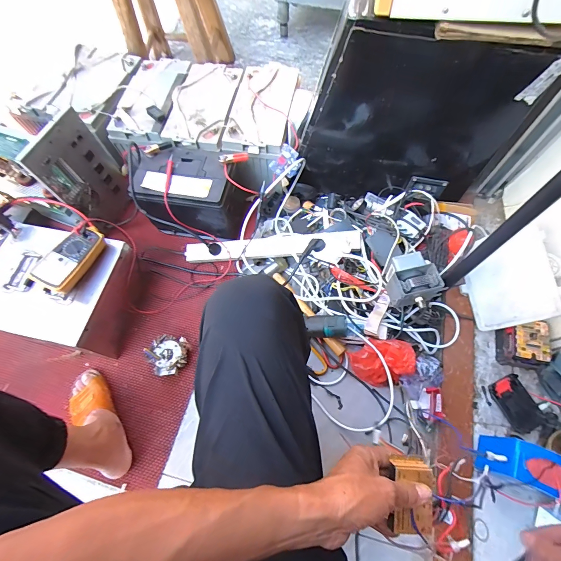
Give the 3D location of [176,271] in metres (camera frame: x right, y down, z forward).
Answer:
(-0.301, -0.026, 0.904)

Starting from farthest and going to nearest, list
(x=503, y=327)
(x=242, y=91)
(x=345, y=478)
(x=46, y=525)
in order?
(x=242, y=91)
(x=503, y=327)
(x=345, y=478)
(x=46, y=525)

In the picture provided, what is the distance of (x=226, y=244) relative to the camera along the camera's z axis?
87.1 cm

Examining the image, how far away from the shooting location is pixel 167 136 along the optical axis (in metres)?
0.826

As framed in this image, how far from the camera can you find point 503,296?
0.737m

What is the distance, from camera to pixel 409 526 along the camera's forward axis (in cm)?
35.8

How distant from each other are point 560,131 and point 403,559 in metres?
1.034

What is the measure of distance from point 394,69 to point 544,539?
959mm

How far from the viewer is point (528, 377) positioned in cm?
74.4

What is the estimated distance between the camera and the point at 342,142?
92.3 cm

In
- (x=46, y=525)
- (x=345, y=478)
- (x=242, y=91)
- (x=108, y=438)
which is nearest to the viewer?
(x=46, y=525)

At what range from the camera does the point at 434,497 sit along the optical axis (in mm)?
371

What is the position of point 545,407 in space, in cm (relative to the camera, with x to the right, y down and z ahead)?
(59.7, 28.7, 70.5)

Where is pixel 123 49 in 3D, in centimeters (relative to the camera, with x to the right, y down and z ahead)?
(-50.7, -74.5, 101.0)

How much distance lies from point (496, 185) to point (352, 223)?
45.8 cm

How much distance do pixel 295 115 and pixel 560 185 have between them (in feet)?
2.120

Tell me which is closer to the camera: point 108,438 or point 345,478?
point 345,478

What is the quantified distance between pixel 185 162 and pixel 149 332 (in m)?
0.460

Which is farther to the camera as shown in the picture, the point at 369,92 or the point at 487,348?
the point at 369,92

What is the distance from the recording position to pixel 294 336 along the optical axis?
15.49 inches

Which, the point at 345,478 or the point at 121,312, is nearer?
the point at 345,478

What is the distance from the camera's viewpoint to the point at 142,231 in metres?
0.933

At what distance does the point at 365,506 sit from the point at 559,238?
2.454 ft
